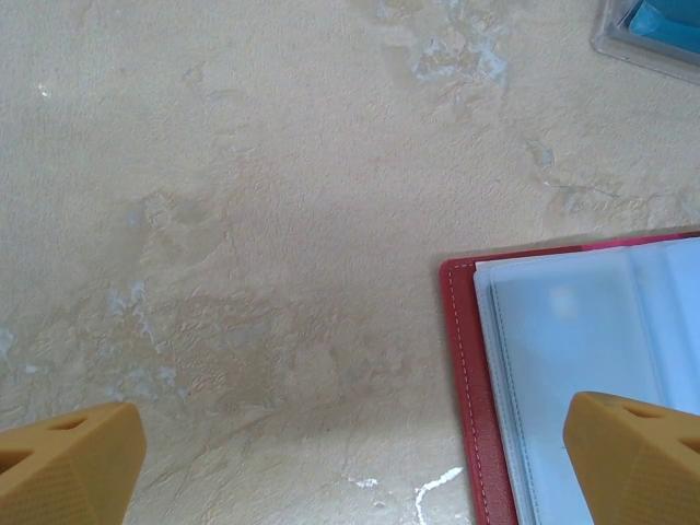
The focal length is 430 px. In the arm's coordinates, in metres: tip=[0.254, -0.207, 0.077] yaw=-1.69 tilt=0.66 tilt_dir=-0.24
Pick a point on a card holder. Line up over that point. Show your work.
Card holder: at (598, 319)
Going straight down, the gripper lands at: (332, 388)
Error right in the picture ≈ 0.099 m
Error up in the picture ≈ 0.026 m
Picture right, in the arm's axes = (cos(yaw), sin(yaw)) = (cos(-1.69), sin(-1.69)) = (-0.119, -0.993)
Picture up, in the arm's axes = (-sin(yaw), cos(yaw)) = (0.993, -0.119)
Move = error right × picture right + error up × picture up = 0.099 × (-0.119, -0.993) + 0.026 × (0.993, -0.119) = (0.014, -0.101) m
New position = tip + move = (0.254, -0.207) + (0.014, -0.101) = (0.268, -0.308) m
Distance to move = √(0.014² + (-0.101)²) = 0.102 m
Lined up before the move (within 0.02 m)? 0.102 ≥ 0.02, so no
